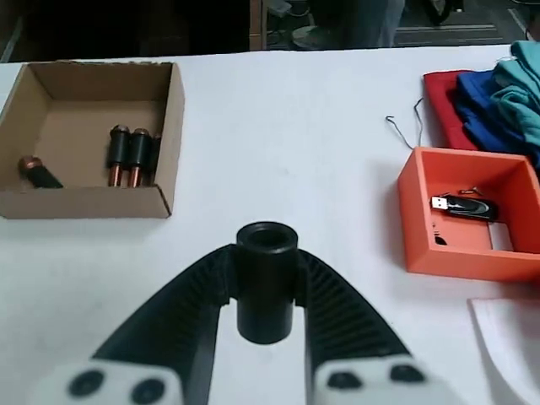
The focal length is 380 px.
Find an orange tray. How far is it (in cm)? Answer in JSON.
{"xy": [472, 254], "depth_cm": 28.6}
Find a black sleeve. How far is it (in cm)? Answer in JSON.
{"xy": [265, 283], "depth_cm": 12.2}
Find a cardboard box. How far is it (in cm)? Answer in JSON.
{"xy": [84, 202], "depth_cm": 32.0}
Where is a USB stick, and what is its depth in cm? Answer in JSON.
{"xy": [461, 206], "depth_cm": 34.9}
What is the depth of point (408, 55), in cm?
46.7
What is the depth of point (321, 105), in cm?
42.2
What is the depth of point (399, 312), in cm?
30.9
